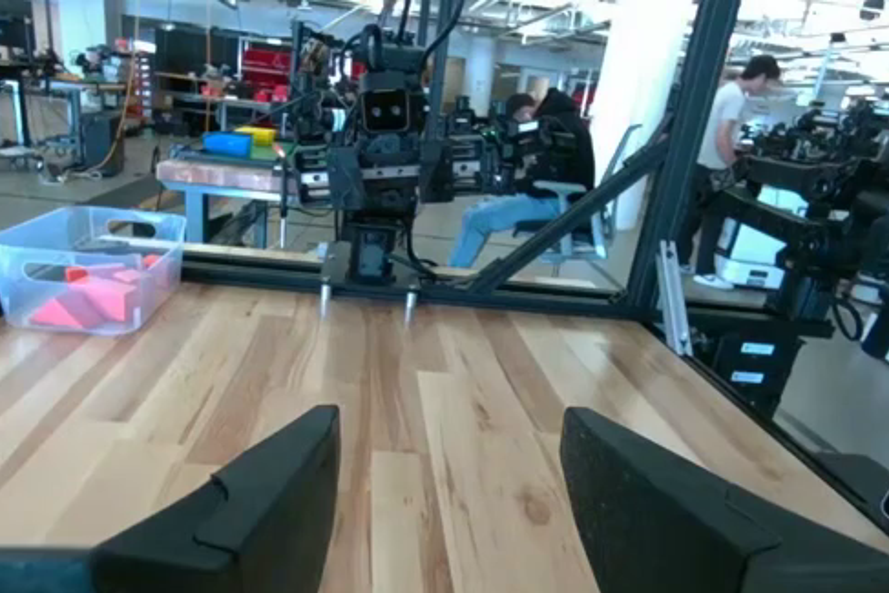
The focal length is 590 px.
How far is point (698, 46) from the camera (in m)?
0.66
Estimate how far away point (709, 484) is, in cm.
7.6
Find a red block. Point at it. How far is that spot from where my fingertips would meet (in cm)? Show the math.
Where the fingertips would meet: pixel (462, 437), depth ≈ 11.0 cm
Red block: pixel (68, 311), depth ≈ 55.6 cm
Forward = object depth − fingertip depth = 55.6 − 11.0 = 44.6 cm
Right of the fingertips ≈ -33.1 cm
Down from the fingertips ≈ -4.1 cm
Total distance = √(forward² + right² + down²) = √(44.6² + (-33.1)² + (-4.1)²) = 55.7 cm
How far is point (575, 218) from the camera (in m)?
0.73
